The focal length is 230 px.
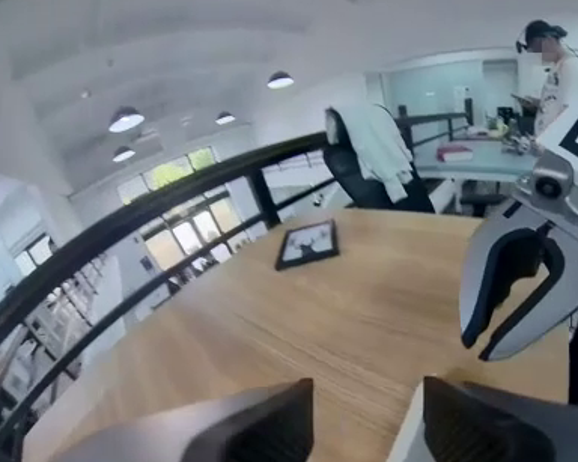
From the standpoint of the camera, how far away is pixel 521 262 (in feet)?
0.398

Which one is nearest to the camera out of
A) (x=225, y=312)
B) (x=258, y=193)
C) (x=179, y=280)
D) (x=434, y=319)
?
(x=434, y=319)

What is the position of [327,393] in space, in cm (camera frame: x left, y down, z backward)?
(-3.6, 19.7, -23.2)

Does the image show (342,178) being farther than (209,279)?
Yes

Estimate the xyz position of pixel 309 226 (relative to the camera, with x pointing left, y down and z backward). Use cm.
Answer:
(-6.0, -1.4, -69.6)

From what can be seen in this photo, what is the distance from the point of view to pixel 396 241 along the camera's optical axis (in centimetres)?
46.8

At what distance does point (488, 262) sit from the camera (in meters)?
0.117

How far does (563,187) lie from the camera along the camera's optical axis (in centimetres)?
7.2

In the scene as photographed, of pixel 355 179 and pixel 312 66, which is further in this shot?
pixel 312 66

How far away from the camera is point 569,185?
69 mm

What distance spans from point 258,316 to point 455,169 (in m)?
1.154

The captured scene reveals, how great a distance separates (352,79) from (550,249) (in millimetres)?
6101

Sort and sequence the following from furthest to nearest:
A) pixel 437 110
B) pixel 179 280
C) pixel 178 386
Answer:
pixel 437 110, pixel 179 280, pixel 178 386

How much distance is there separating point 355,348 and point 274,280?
0.272m

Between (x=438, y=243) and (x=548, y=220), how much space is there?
346 millimetres

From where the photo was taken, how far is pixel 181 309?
0.563 metres

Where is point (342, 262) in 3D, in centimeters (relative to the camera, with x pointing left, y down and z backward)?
(-11.2, 6.7, -47.4)

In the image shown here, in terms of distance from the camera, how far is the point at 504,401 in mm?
32

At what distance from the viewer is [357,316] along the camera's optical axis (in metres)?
0.323

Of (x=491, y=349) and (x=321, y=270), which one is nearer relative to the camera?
(x=491, y=349)

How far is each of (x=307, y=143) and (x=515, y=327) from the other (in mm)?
1003

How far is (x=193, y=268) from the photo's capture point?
778mm

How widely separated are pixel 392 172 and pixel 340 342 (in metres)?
0.757
